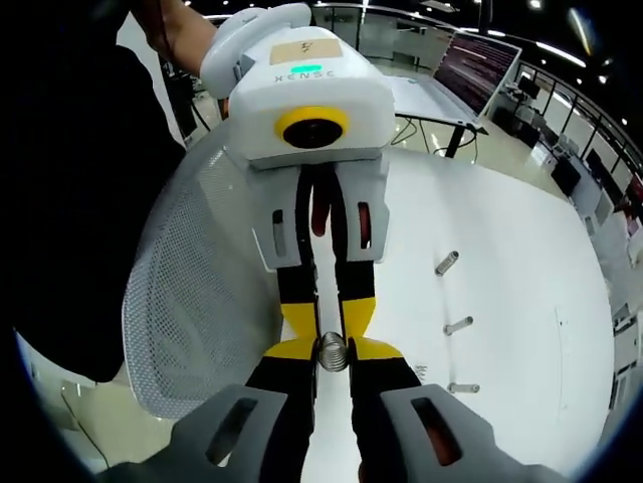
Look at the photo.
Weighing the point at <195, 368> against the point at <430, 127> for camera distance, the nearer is the point at <195, 368>.
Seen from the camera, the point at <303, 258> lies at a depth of 0.12 m.
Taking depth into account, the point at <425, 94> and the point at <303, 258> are 0.59 m apart.
